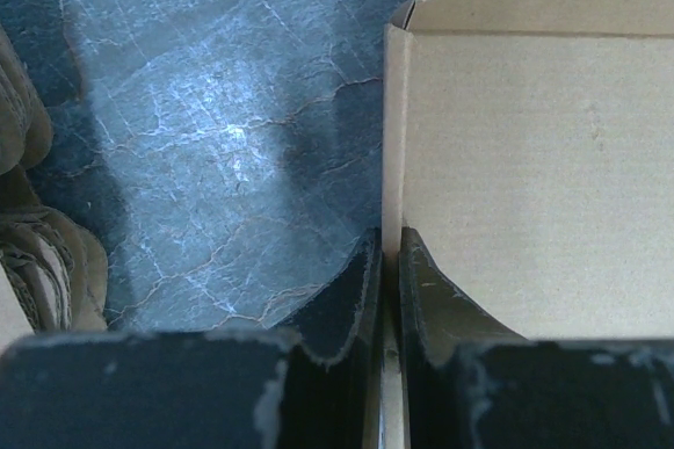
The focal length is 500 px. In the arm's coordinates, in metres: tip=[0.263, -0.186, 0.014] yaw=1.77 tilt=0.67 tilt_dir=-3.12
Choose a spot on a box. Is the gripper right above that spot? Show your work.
Box: pixel (633, 100)
Spot straight below the gripper: (389, 236)
Error right in the image: about 0.075 m
Error up in the image: about 0.041 m
Image right, in the arm's axes = (cos(yaw), sin(yaw)) = (cos(1.77), sin(1.77)) = (-0.198, 0.980)
Image up, in the arm's axes = (-sin(yaw), cos(yaw)) = (-0.980, -0.198)
Move = error right * image right + error up * image up = 0.075 * (-0.198, 0.980) + 0.041 * (-0.980, -0.198) = (-0.055, 0.065) m
Goal = tip + move = (0.263, -0.186) + (-0.055, 0.065) = (0.208, -0.121) m
Distance to move = sqrt((-0.055)^2 + 0.065^2) = 0.085 m
Lined up (within 0.02 m)? 0.085 >= 0.02, so no
